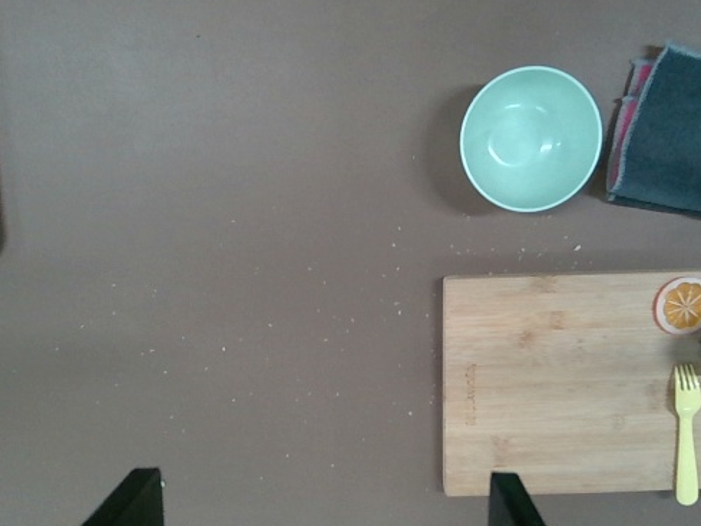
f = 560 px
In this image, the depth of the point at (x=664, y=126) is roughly 0.49 m.
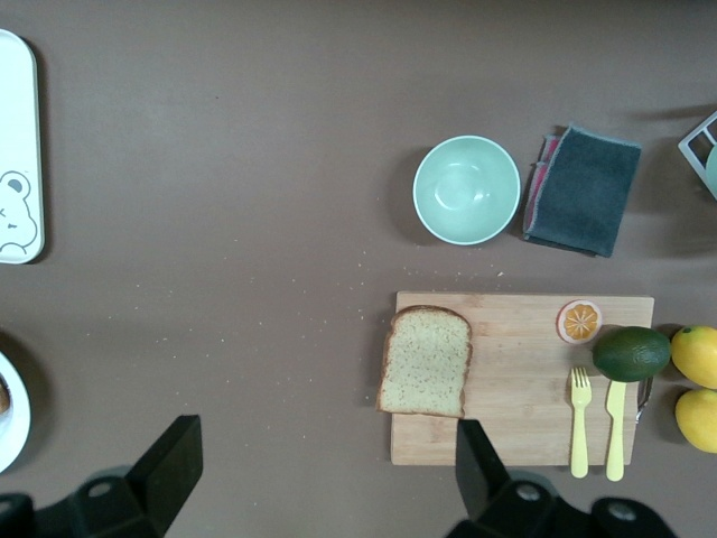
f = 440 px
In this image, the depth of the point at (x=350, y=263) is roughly 0.55 m.
